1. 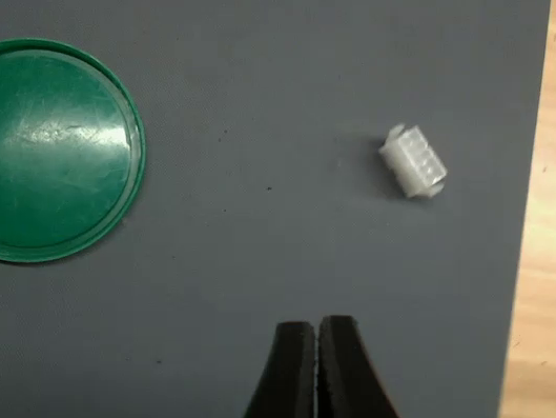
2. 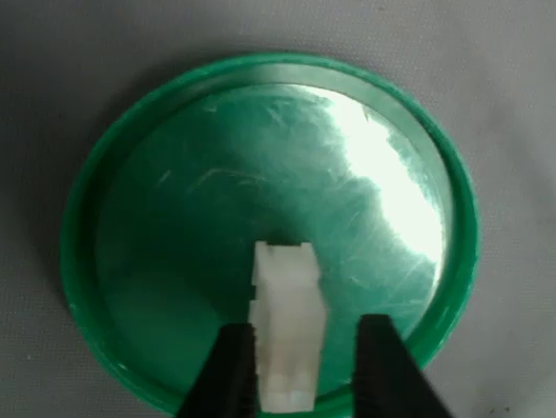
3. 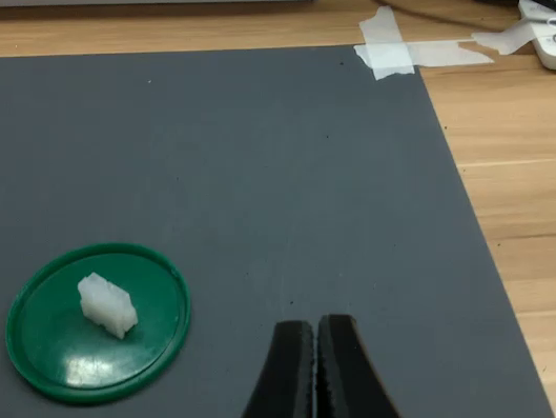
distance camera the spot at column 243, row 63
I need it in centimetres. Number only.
45.9
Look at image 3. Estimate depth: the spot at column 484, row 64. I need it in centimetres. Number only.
45.9
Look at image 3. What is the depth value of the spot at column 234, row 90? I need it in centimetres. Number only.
43.9
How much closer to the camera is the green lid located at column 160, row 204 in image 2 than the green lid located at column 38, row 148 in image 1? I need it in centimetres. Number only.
12.1
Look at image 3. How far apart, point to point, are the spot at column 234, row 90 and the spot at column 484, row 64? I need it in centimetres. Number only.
18.2
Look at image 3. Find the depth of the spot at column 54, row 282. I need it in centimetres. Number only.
32.8
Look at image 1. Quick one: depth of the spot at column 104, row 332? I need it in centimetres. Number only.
25.3
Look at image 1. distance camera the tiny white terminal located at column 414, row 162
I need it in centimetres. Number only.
25.1
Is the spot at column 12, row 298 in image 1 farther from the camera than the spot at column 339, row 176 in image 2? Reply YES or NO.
YES
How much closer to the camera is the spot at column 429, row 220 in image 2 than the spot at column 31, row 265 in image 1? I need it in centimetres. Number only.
11.6
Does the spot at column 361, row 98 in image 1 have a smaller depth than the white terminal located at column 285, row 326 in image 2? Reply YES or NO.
NO
